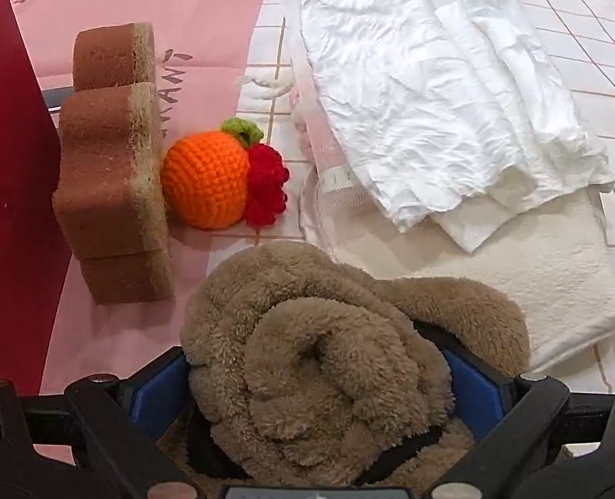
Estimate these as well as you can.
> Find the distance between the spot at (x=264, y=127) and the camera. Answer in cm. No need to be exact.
The spot at (x=264, y=127) sits 28 centimetres from the camera.
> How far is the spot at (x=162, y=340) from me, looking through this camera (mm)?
The estimated depth of the spot at (x=162, y=340) from the camera is 196 millimetres.
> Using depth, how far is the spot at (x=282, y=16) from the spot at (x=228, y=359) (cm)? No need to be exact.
From the spot at (x=282, y=16) to the spot at (x=228, y=359) it is 32 centimetres.
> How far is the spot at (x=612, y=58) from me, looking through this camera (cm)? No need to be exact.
The spot at (x=612, y=58) is at a depth of 35 centimetres.
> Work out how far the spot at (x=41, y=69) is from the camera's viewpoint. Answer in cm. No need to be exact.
The depth of the spot at (x=41, y=69) is 32 centimetres.
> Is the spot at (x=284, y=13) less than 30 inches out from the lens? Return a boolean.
true
